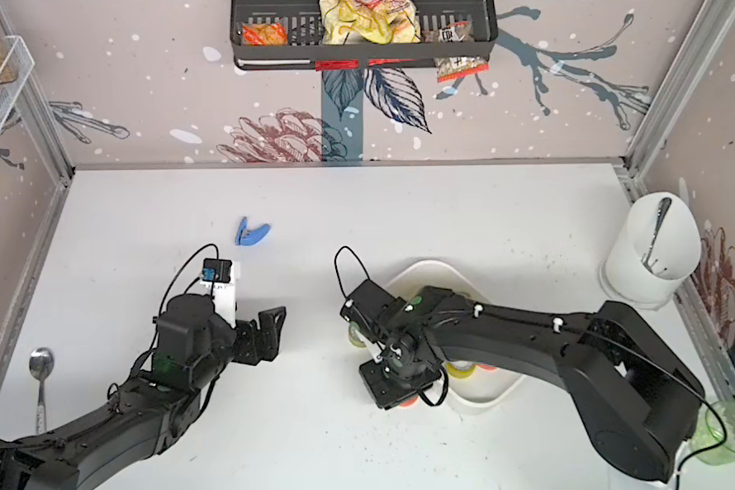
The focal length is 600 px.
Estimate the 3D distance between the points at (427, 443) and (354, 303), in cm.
27.0
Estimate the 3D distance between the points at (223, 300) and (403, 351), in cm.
25.0
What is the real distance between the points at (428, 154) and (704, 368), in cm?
61.1
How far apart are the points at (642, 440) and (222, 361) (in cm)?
47.5
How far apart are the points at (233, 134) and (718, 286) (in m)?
0.928
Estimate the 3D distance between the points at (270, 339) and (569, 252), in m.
0.599
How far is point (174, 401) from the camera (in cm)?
65.7
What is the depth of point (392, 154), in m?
1.255
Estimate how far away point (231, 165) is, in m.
1.274
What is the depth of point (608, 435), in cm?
50.5
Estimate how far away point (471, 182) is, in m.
1.205
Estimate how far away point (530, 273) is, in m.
1.069
